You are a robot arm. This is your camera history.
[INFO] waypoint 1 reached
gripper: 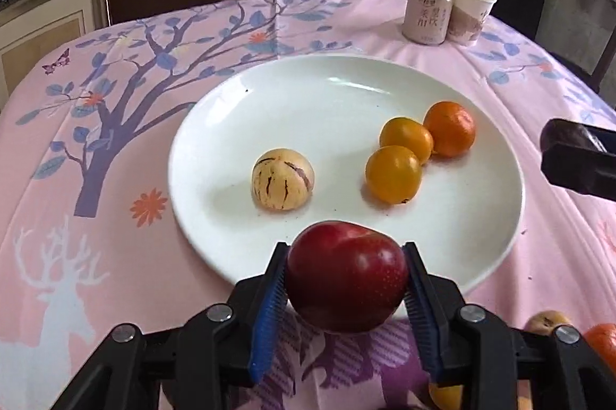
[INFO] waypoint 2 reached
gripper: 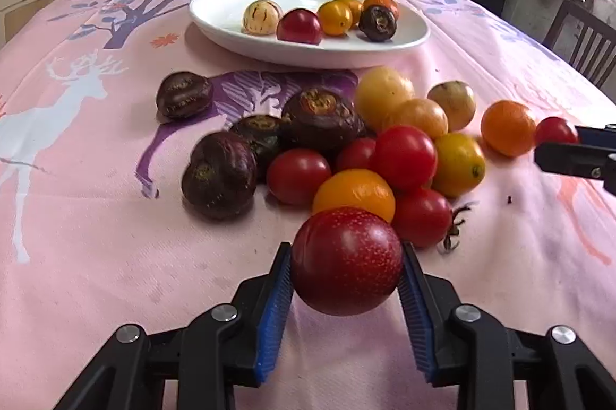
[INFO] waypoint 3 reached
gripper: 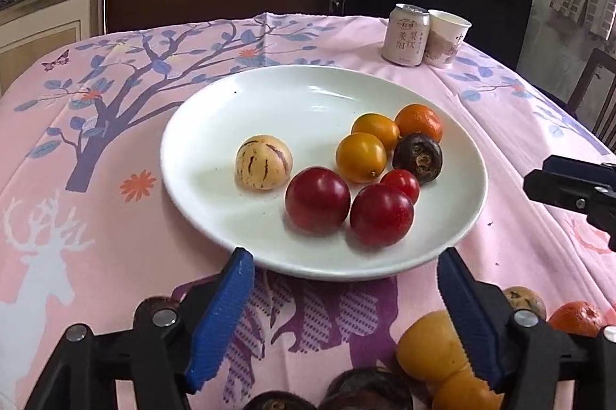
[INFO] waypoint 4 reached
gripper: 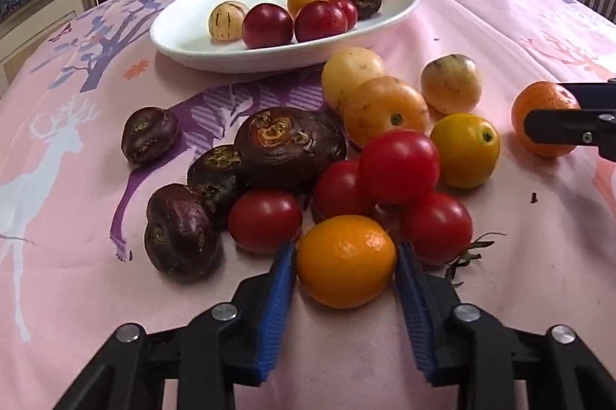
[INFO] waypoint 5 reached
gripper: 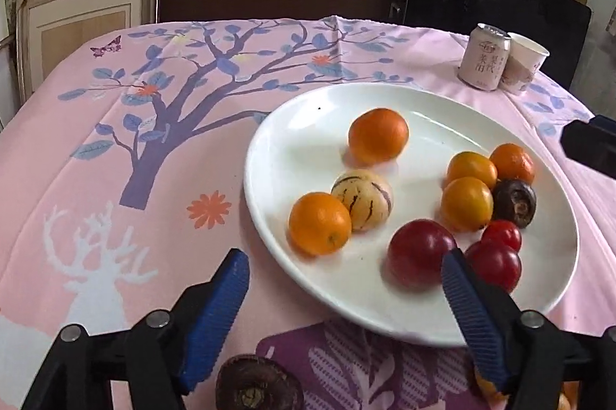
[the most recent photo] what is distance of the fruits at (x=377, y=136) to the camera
9.5 inches.

